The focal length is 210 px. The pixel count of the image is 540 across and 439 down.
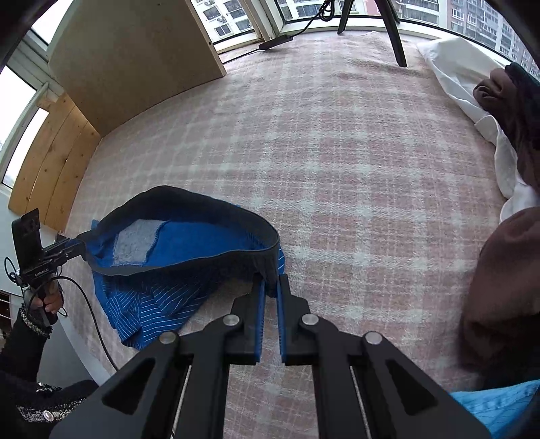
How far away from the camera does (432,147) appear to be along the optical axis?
0.497 ft

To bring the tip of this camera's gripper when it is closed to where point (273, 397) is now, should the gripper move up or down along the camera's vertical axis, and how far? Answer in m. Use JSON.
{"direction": "down", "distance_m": 0.112}

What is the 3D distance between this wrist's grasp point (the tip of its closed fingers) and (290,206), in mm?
80

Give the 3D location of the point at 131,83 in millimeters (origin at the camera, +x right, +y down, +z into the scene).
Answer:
(-327, -335, 319)

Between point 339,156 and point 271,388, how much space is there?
0.22 m

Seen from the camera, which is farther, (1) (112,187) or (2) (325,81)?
(1) (112,187)

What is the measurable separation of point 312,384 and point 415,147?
0.773ft

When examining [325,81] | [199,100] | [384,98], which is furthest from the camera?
[199,100]

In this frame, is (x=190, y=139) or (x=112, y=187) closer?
(x=190, y=139)

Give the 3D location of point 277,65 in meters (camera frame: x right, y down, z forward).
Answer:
(0.011, -0.267, 0.271)

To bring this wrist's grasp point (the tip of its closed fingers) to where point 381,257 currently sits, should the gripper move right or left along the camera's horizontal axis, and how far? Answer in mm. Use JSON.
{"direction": "right", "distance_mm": 86}

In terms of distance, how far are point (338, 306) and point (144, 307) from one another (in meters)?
0.20

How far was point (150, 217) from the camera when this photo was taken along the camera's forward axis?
233mm

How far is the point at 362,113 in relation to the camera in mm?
190

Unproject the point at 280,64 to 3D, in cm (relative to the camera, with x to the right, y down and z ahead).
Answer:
(1.6, -26.9, 27.0)

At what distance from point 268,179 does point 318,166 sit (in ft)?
0.16

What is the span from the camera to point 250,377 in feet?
0.49

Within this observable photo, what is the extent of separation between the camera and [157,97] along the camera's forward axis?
0.36 meters

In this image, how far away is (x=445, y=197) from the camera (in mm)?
137

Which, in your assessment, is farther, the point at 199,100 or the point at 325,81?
the point at 199,100

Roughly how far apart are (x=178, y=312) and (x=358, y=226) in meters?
0.19

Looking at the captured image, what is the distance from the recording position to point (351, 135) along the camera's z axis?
0.19m

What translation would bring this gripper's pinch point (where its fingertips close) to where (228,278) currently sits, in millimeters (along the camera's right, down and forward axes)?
(-39, 10, 51)

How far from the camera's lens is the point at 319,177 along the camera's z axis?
18.4 cm

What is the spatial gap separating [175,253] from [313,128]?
7.74 inches

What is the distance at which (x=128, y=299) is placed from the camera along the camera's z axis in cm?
20.2

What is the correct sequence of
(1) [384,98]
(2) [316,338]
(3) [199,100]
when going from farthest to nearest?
(3) [199,100] → (1) [384,98] → (2) [316,338]
